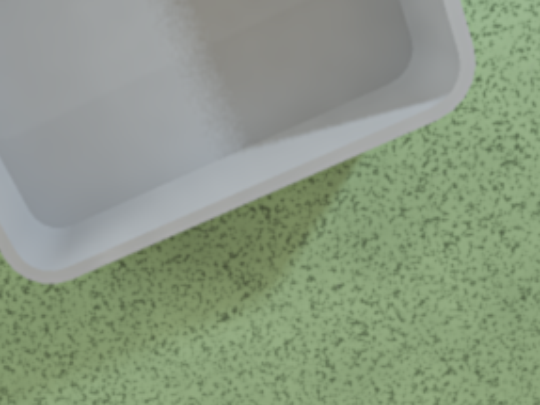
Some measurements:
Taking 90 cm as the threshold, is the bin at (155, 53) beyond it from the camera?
no
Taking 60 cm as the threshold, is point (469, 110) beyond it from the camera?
no
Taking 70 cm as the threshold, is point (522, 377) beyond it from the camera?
no
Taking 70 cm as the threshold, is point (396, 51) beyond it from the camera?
no
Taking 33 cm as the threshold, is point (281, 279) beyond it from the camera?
yes
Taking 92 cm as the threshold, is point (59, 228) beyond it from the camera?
no
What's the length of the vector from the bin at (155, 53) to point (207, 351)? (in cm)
roughly 18.2 cm
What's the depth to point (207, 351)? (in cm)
The camera is 45.7 cm from point (207, 351).
